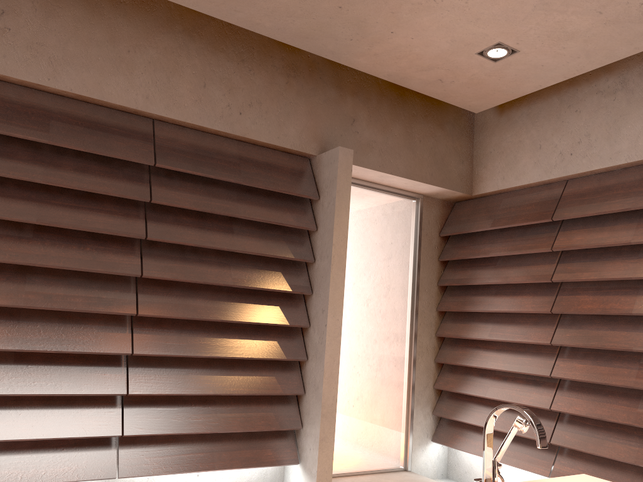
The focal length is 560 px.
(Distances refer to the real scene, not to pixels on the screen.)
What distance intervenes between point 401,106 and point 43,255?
2455 millimetres

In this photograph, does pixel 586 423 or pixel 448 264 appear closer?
pixel 586 423

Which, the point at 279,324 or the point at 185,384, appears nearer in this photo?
the point at 185,384

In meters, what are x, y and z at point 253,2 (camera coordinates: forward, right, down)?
(2.72, -0.33, -1.17)

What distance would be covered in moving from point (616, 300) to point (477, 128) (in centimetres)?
169

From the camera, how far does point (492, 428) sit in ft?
6.07

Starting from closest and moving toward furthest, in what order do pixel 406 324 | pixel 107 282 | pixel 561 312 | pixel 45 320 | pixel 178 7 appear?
pixel 45 320
pixel 107 282
pixel 178 7
pixel 561 312
pixel 406 324

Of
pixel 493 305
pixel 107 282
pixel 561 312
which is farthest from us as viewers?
pixel 493 305

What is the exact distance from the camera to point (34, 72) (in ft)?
8.65

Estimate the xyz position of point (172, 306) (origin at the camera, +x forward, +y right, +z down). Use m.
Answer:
(2.83, -0.76, 0.33)

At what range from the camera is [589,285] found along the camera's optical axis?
3.26 m

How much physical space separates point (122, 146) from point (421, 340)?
2.48 metres

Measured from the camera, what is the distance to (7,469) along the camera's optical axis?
2393 mm

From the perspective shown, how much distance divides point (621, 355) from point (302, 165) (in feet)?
6.90

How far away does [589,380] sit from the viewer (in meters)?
3.08

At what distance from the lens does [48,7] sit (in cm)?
269

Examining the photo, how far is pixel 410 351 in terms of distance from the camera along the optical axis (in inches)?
159

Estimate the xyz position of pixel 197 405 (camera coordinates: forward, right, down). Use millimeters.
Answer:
(2893, -644, 853)

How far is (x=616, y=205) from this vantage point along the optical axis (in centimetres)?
311

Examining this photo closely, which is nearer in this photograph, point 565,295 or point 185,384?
point 185,384

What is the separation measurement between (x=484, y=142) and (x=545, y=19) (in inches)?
57.9

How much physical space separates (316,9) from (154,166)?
45.5 inches

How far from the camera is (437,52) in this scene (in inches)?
121
